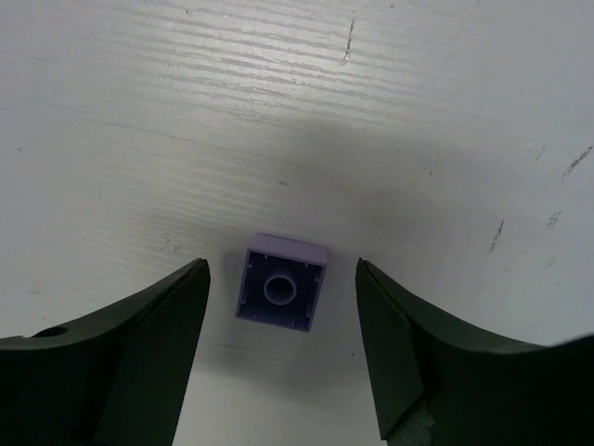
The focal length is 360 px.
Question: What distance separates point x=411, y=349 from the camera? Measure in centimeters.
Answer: Point x=411, y=349 sits 8.1cm from the camera.

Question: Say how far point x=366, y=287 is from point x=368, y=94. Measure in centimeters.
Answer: Point x=366, y=287 and point x=368, y=94 are 7.6cm apart.

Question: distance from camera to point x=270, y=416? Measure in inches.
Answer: The camera is separated from point x=270, y=416 by 7.4in.

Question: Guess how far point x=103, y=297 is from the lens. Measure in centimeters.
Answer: The range from the camera to point x=103, y=297 is 17.3cm.

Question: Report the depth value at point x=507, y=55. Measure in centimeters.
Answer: Relative to the camera, point x=507, y=55 sits at a depth of 13.8cm.

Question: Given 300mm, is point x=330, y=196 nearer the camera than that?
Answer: yep

